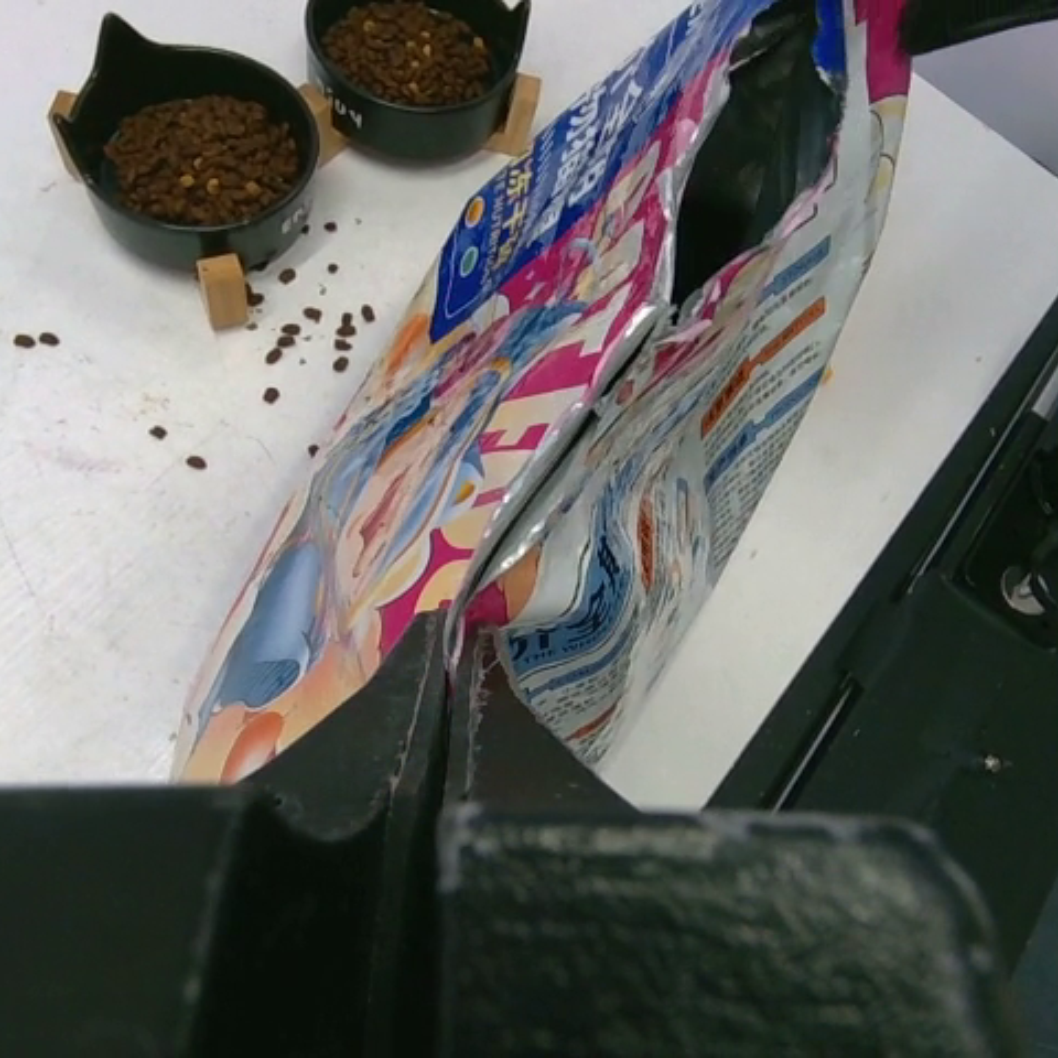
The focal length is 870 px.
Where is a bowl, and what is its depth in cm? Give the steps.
Position in the image: (135, 76)
Edge pixels: (61, 115), (312, 197)
Size in pixels = sqrt((312 - 61)**2 + (197 - 115)**2) = 264 px
True size ~ 13.1 cm
Depth = focal length * true size / size in pixels = 870 * 13.1 / 264 = 43.2 cm
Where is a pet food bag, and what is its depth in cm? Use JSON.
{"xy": [547, 463], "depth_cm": 14.8}
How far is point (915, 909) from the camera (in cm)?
3.1
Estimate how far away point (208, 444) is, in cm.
45.0
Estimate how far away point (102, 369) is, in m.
0.454
